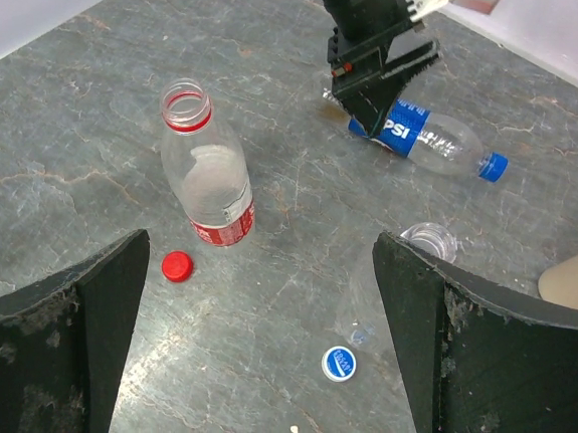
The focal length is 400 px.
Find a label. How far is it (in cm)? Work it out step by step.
Location: (225, 236)
Opposite edges: (200, 236), (253, 218)
Apparent size = √((253 − 200)² + (236 − 218)²) = 56 px
True size ≈ 5.3 cm
Distance = focal length × true size / apparent size = 400 × 5.3 / 56 = 37.9 cm
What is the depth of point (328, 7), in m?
0.36
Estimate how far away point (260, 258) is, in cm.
42.3
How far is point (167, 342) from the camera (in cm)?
38.7
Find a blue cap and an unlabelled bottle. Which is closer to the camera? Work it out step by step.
Blue cap: pixel (492, 171), depth ≈ 41.6 cm
Unlabelled bottle: pixel (201, 151), depth ≈ 26.7 cm
Comparison: 26.7 < 41.6
Closer: unlabelled bottle
